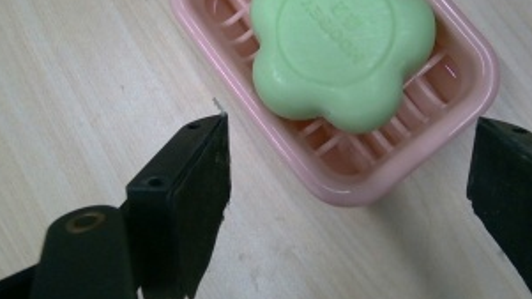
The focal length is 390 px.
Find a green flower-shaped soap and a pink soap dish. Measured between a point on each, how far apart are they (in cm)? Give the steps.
Green flower-shaped soap: at (342, 25), depth ≈ 12.5 cm
Pink soap dish: at (350, 167), depth ≈ 14.9 cm
Difference in the image plane ≈ 5.0 cm
Depth difference = 14.9 - 12.5 = 2.4 cm
Total distance = √(difference in the image plane² + depth difference²) = √(5.0² + 2.4²) = 5.5 cm
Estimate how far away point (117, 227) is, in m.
0.063
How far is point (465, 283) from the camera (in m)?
0.159
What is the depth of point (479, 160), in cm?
9.3
